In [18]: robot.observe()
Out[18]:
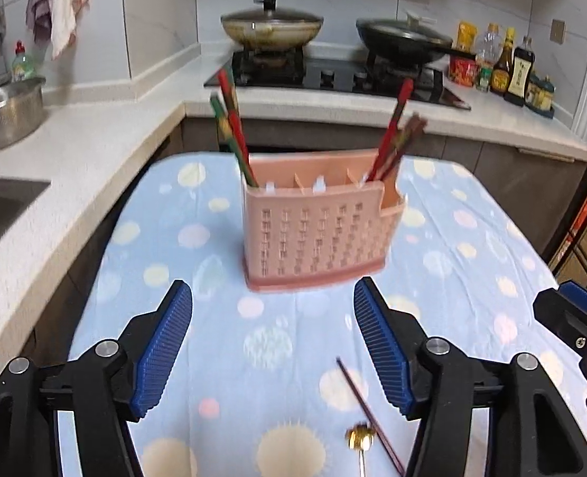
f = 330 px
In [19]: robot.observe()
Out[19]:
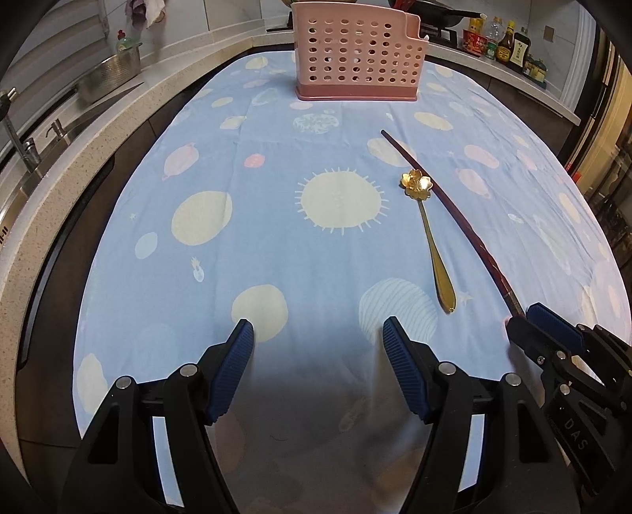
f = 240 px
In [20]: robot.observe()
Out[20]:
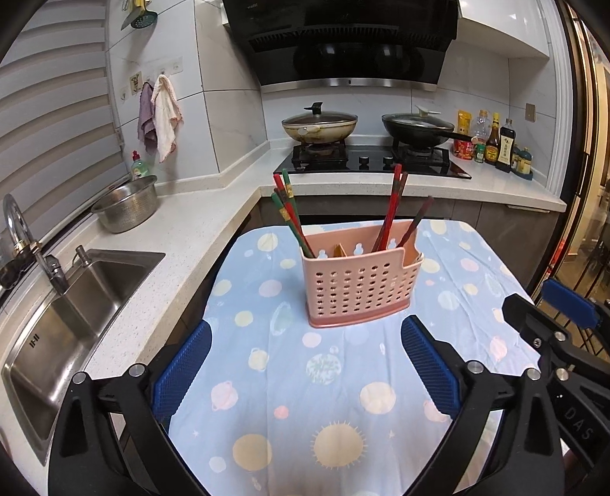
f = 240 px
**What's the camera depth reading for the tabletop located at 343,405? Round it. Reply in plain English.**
Estimated at 0.27m.

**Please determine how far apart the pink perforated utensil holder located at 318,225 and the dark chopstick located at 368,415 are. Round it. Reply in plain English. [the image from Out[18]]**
0.20m

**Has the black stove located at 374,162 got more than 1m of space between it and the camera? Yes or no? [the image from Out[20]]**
No.

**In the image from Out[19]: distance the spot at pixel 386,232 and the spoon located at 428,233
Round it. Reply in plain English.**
Around 0.03m.

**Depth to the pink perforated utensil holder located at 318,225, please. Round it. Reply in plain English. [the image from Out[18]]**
It's roughly 0.33m from the lens.

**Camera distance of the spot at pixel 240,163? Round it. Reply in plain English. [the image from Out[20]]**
Its depth is about 0.89m.

